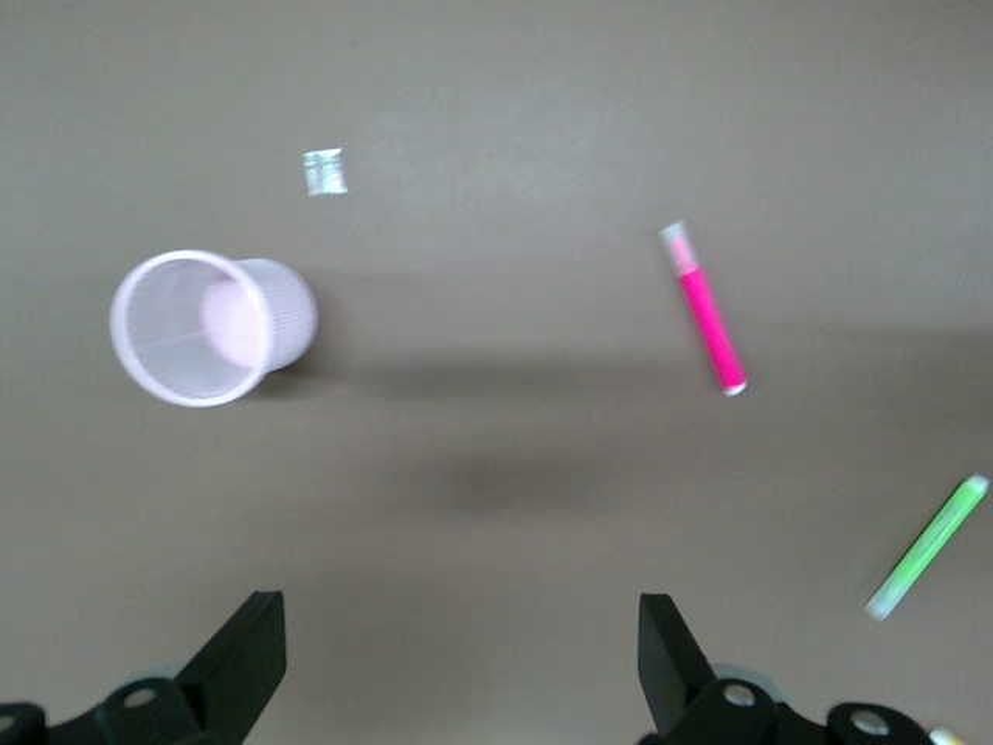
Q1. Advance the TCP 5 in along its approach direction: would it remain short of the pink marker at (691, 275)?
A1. yes

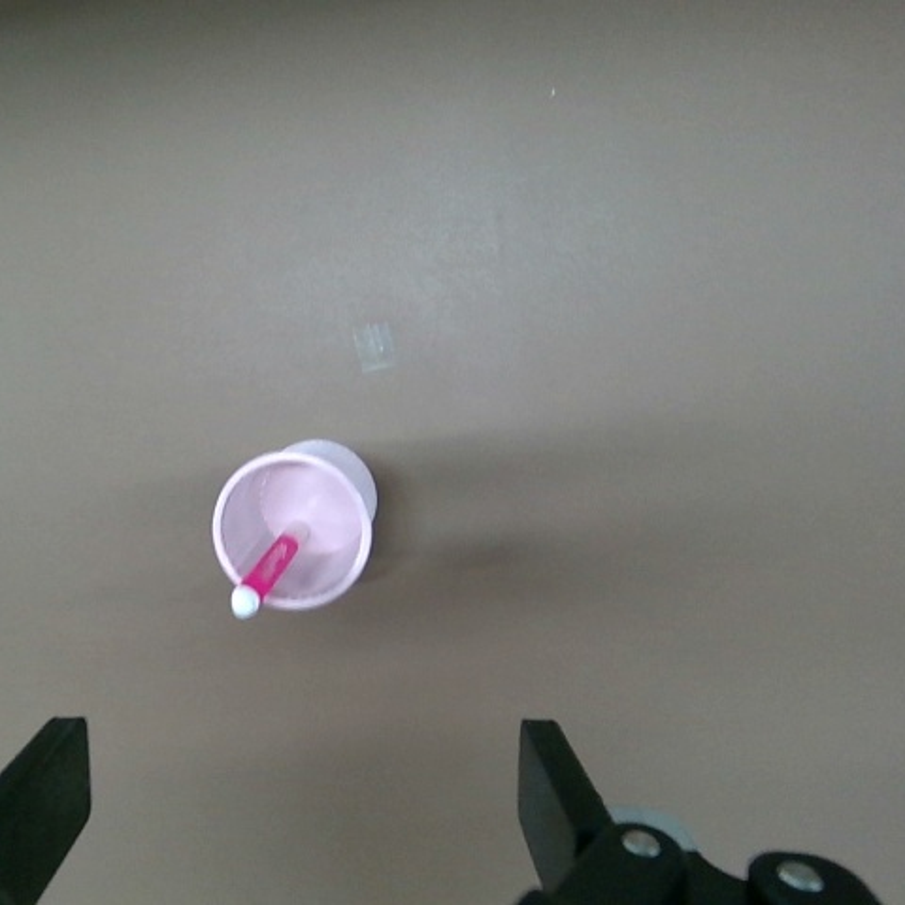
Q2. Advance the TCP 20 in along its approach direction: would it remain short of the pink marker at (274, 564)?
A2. no

